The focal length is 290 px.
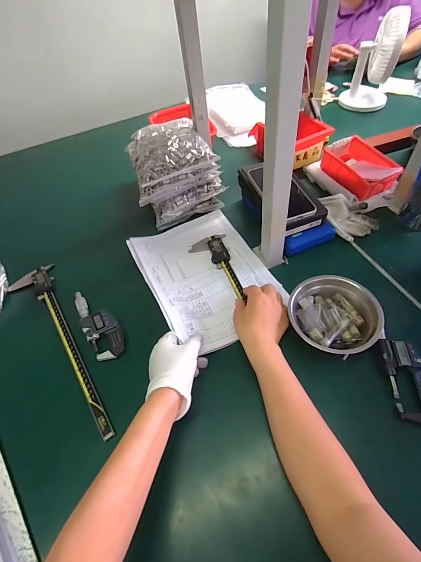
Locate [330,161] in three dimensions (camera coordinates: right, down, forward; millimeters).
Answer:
(260, -259, 624)

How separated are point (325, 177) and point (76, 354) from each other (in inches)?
23.66

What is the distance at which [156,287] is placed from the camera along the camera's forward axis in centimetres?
51.1

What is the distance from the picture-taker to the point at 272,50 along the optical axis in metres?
0.289

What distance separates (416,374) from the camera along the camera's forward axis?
0.393 meters

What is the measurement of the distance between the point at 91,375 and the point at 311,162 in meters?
0.647

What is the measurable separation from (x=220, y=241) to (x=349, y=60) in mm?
862

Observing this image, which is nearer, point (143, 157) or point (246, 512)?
point (246, 512)

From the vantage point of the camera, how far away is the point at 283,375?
0.373 meters

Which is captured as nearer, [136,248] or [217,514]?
[217,514]

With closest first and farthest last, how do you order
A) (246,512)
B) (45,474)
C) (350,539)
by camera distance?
(350,539), (246,512), (45,474)

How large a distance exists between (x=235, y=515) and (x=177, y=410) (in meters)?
0.133

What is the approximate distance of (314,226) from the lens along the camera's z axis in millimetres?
540

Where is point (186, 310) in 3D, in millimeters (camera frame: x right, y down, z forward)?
(-40, 49, 496)

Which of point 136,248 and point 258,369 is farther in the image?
point 136,248

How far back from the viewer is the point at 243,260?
0.561 m

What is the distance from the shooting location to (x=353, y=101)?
0.842m

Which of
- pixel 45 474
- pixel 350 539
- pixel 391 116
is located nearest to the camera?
pixel 350 539

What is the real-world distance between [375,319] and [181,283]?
320 millimetres

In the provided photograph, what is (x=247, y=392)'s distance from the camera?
0.433 metres

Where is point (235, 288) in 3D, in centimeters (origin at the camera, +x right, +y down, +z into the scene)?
(4.5, 1.2, 52.3)

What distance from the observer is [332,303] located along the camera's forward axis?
1.540ft

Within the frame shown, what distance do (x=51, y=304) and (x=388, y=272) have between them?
1.997 ft
